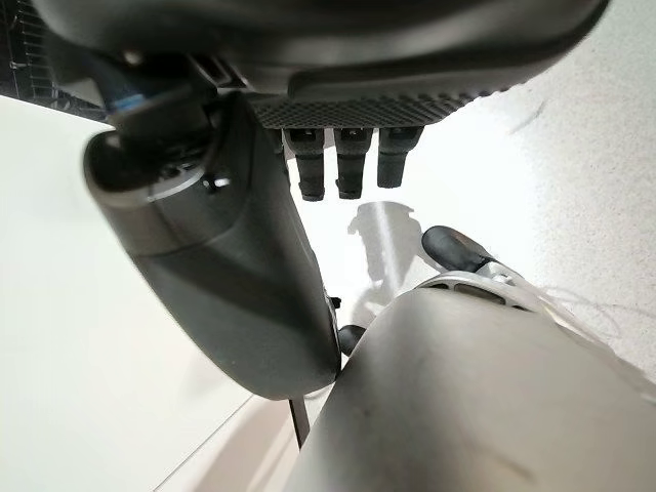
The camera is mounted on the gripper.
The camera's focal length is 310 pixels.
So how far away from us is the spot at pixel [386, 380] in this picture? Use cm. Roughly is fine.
8 centimetres
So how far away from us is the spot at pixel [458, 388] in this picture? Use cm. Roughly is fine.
8 centimetres
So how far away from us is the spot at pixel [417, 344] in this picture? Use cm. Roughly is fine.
10 centimetres
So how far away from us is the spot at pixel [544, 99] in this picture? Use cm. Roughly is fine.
58 centimetres
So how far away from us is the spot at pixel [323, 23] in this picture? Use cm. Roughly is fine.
4 centimetres
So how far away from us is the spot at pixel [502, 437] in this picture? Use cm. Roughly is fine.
6 centimetres
